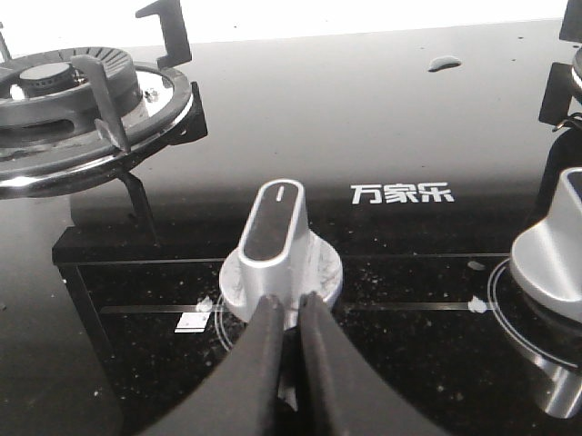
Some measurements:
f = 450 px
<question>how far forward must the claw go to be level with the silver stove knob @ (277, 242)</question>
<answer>2.7 cm</answer>
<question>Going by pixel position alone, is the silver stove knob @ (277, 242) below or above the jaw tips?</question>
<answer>above</answer>
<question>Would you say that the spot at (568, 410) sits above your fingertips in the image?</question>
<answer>no</answer>
